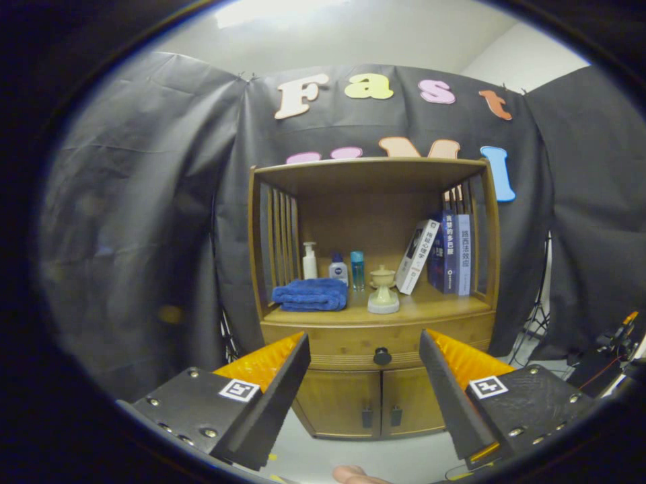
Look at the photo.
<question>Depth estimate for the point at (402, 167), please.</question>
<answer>I'd estimate 45.1 centimetres.</answer>
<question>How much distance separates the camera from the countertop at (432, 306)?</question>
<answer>Close to 45.7 centimetres.</answer>
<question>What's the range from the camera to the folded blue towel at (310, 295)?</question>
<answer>Maybe 49.7 centimetres.</answer>
